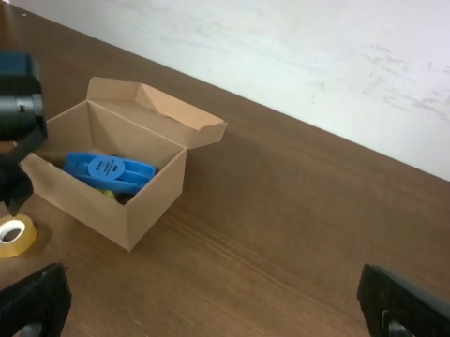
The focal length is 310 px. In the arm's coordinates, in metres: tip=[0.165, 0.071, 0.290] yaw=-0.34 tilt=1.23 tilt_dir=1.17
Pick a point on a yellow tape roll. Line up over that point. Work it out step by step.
Yellow tape roll: at (7, 244)
Spot straight below the gripper: below the picture
Gap right in the picture ~ -0.224 m
Gap up in the picture ~ 0.159 m
Picture right, in the arm's axes = (cos(yaw), sin(yaw)) = (cos(-0.34), sin(-0.34)) = (0.943, -0.333)
Picture up, in the arm's axes = (-sin(yaw), cos(yaw)) = (0.333, 0.943)
Move = gap right * picture right + gap up * picture up = -0.224 * (0.943, -0.333) + 0.159 * (0.333, 0.943) = (-0.158, 0.225) m
Goal = tip + move = (0.165, 0.071) + (-0.158, 0.225) = (0.007, 0.296) m
Length of the move = sqrt((-0.158)**2 + 0.225**2) = 0.275 m
Lined up before the move (within 0.02 m)? 0.275 >= 0.02, so no
